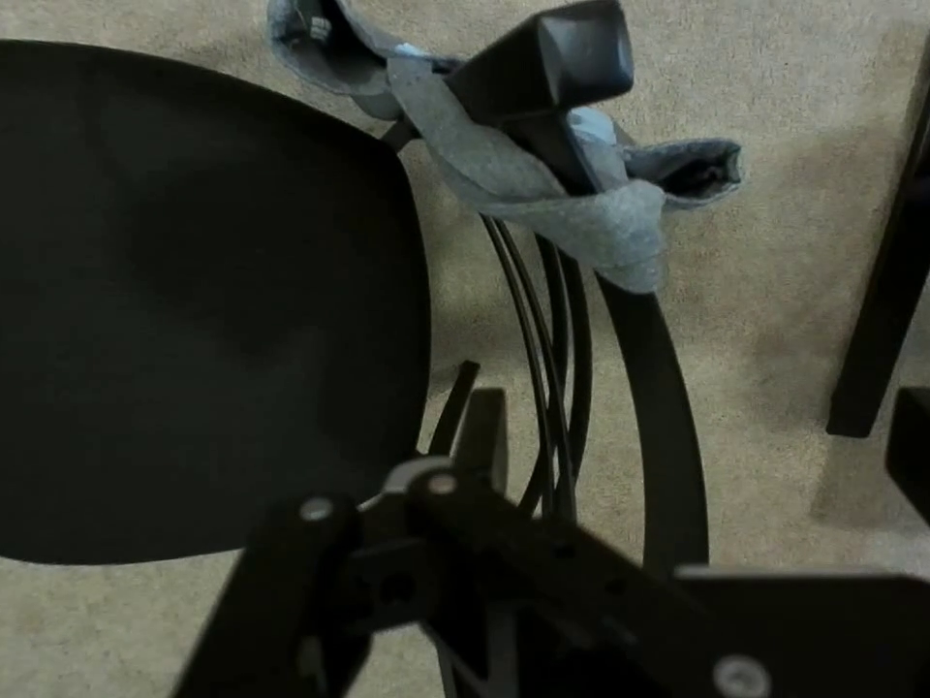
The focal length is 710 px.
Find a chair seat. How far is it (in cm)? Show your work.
Position in the image: (189, 269)
Edges: (187, 66), (187, 555)
Size in pixels = 555 - 66 = 489 px
Physical size ≈ 43.4 cm
Distance = focal length × physical size / size in pixels = 710 × 43.4 / 489 = 63.0 cm
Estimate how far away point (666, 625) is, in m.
0.076
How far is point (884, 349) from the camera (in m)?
1.149
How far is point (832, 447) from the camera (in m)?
1.277
